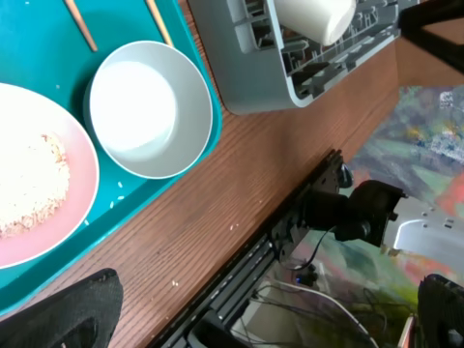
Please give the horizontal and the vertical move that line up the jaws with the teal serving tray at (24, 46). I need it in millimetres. 189 to the left and 56 up
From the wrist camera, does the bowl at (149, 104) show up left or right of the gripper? left
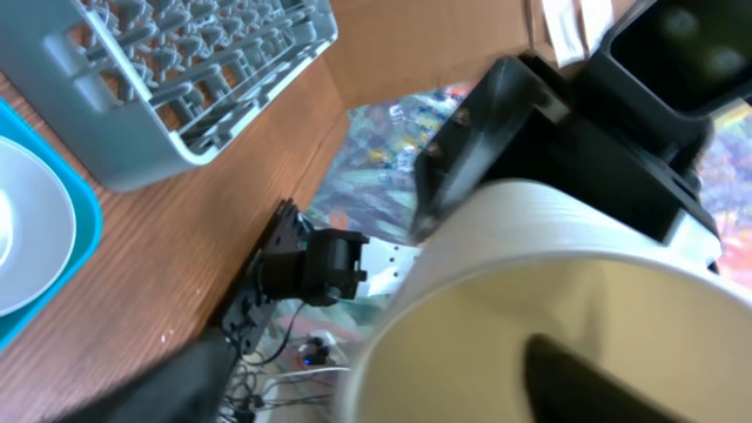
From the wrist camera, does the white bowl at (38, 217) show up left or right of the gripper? left
